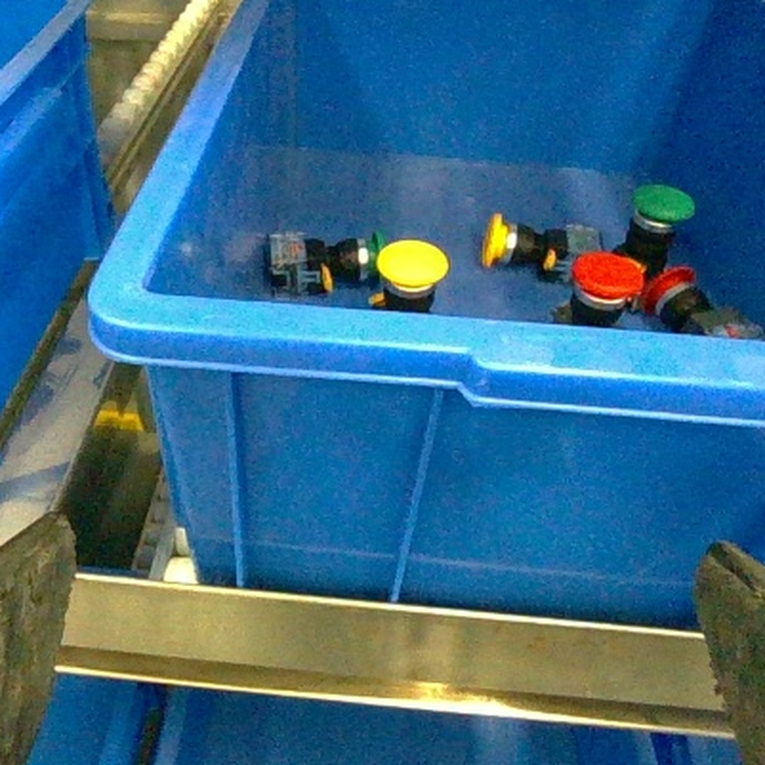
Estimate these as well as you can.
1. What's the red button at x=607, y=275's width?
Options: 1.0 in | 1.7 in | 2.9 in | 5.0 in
1.7 in
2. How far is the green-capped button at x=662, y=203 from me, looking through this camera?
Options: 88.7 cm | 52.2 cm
52.2 cm
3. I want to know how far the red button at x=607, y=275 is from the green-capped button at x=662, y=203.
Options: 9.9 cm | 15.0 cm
9.9 cm
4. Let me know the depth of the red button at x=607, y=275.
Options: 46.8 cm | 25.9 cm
46.8 cm
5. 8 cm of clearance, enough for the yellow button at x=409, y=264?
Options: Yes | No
Yes
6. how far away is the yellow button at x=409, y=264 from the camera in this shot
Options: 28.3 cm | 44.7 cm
44.7 cm
